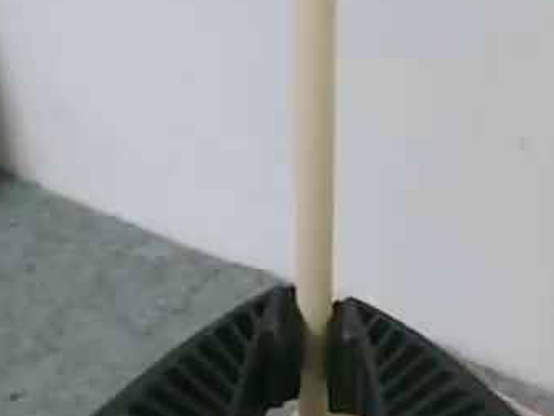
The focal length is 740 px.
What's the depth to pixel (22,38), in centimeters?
45.3 centimeters.

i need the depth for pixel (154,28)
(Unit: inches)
15.4 inches.

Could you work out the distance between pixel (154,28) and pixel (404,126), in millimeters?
144 millimeters.

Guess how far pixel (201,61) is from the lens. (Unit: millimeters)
386 millimeters.

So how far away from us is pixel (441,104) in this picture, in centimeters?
31.9 centimeters.

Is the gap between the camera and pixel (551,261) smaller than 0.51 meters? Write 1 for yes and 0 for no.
1

